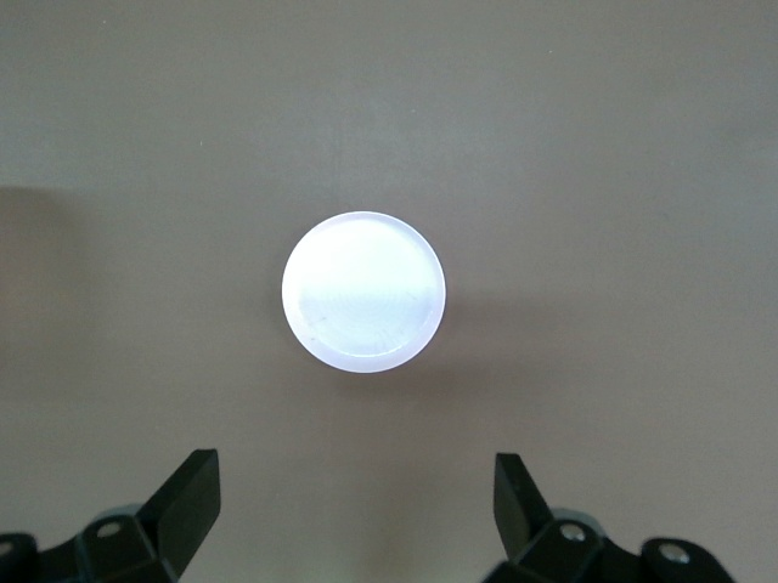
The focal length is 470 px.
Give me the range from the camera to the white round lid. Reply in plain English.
The white round lid has a depth from the camera of 54.0 cm.
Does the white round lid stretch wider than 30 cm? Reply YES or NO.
NO
